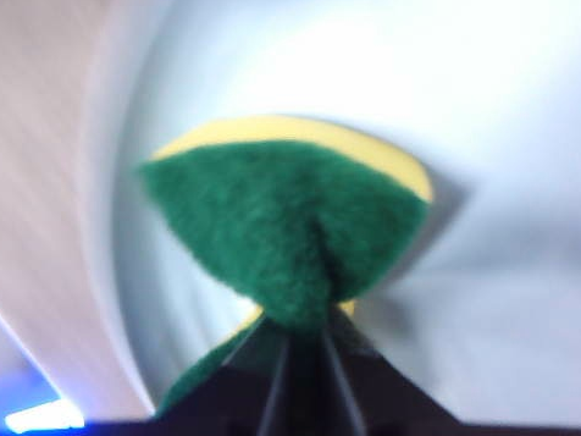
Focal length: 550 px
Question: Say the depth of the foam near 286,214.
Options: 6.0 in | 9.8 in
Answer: 6.0 in

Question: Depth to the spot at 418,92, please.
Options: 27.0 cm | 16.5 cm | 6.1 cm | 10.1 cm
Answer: 16.5 cm

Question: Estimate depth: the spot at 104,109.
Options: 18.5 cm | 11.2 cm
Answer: 18.5 cm

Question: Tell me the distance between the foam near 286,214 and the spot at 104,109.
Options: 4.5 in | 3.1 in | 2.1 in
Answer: 3.1 in

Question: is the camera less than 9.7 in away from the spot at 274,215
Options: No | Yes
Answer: Yes

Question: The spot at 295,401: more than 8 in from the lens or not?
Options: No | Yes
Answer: No

